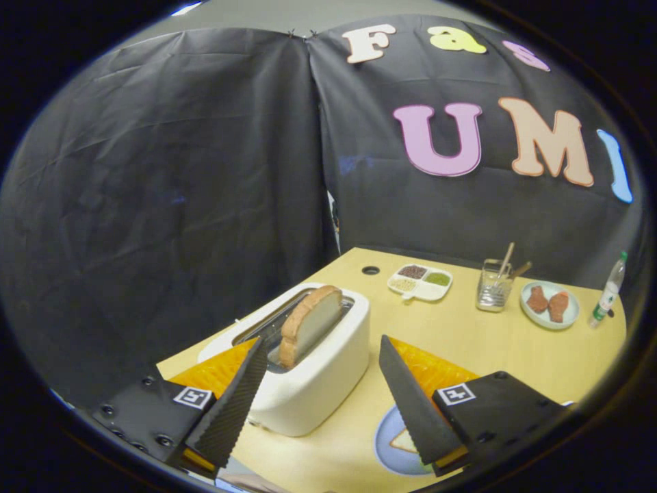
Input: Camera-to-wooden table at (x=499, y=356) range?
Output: 11.1 inches
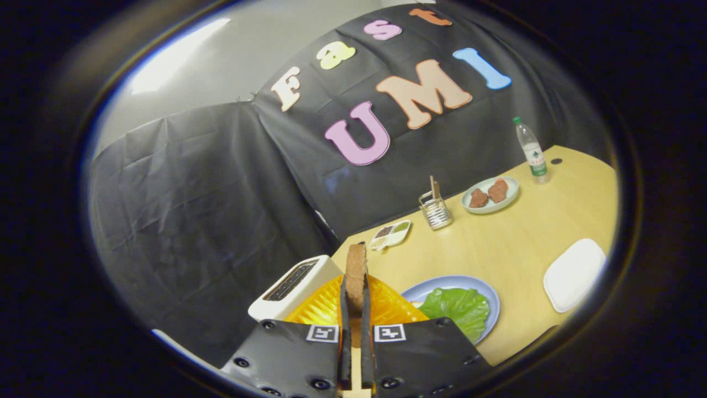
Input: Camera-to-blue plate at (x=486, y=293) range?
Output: 7.9 inches
